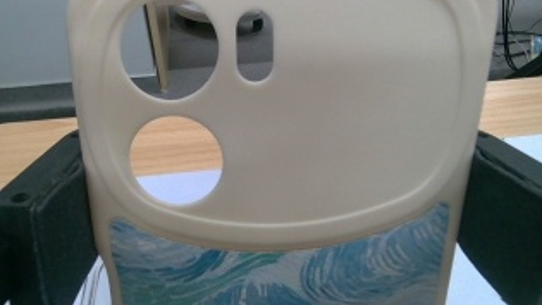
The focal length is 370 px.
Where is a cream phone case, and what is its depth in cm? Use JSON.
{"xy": [300, 85], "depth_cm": 6.7}
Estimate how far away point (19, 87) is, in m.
1.312
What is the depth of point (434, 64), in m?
0.067
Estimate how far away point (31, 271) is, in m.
0.064
